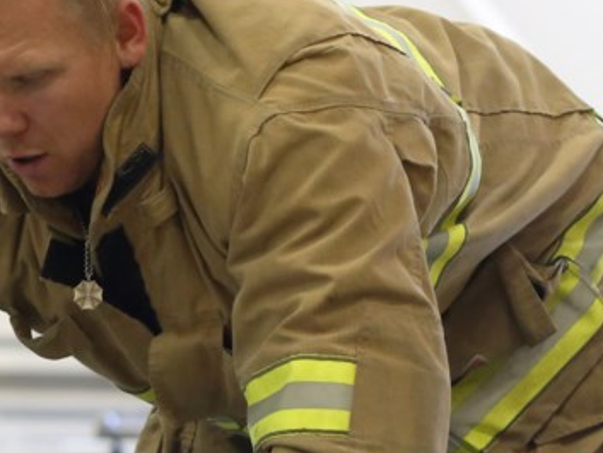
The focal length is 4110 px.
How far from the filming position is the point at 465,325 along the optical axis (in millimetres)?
4353

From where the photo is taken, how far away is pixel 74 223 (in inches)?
155

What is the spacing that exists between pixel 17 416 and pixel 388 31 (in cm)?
1372

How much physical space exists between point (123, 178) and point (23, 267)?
30cm

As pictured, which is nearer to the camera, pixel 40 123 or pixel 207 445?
pixel 40 123

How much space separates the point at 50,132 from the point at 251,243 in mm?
211

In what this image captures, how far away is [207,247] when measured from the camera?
12.7 feet

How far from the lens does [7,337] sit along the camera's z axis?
23.3m

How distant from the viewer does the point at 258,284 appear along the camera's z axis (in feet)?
12.0

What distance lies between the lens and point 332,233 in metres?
3.59

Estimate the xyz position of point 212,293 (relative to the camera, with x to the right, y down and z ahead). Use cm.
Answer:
(-9, 6, 395)

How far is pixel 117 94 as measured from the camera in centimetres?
380

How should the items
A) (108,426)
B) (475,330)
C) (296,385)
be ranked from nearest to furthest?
(296,385) → (475,330) → (108,426)

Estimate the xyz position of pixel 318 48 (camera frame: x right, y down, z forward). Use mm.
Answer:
(16, -164, 3790)

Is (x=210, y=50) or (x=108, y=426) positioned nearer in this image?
(x=210, y=50)

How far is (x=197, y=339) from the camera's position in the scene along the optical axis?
3964 mm

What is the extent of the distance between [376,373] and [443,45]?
976 mm

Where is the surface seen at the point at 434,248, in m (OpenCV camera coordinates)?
(0.13, 0.02, 4.04)

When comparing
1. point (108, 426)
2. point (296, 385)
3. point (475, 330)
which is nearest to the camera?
point (296, 385)

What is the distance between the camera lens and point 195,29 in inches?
155

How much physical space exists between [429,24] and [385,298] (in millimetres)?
993

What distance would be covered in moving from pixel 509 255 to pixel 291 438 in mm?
810

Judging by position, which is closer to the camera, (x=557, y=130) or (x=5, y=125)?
(x=5, y=125)
